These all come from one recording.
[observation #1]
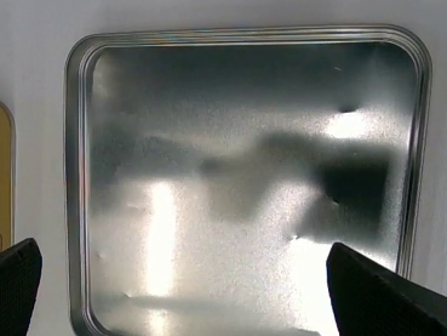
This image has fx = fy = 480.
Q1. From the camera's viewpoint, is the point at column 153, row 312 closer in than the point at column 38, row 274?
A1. No

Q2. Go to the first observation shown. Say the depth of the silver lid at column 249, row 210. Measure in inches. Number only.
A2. 9.7

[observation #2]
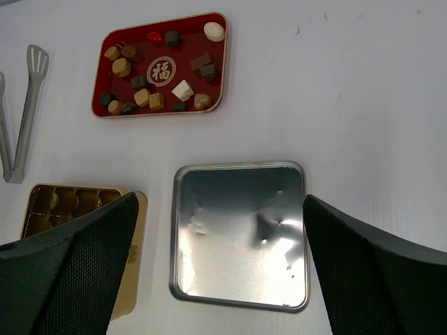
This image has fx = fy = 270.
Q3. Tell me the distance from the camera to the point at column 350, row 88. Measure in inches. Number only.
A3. 14.1

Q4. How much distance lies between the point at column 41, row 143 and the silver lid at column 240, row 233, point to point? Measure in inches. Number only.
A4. 16.6

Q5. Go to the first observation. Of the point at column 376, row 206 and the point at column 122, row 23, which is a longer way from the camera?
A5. point at column 122, row 23

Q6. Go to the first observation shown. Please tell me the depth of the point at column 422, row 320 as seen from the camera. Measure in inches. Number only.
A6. 3.6

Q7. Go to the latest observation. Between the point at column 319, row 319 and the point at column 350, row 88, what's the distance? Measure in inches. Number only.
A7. 11.5

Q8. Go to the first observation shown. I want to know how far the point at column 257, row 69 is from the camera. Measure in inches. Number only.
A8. 9.4

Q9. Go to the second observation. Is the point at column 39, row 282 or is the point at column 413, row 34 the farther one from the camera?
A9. point at column 413, row 34

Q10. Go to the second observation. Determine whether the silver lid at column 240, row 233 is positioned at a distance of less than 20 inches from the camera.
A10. Yes

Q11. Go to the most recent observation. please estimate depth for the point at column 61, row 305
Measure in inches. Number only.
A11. 3.2

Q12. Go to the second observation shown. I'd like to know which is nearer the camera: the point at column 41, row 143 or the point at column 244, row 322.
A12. point at column 244, row 322

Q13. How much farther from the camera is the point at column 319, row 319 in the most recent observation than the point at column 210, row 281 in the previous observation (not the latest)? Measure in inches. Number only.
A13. 2.3

